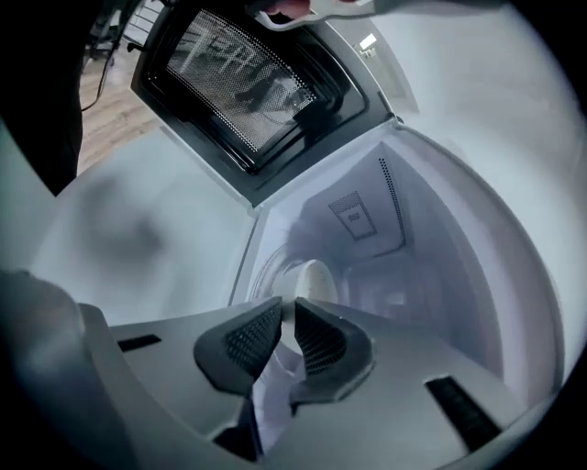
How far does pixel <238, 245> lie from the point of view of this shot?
about 20.8 cm
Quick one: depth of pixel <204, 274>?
about 15.5 cm
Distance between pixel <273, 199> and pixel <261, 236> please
about 6.5 cm
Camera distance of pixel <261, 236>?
about 19.0 cm
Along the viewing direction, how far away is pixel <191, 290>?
about 13.5 cm
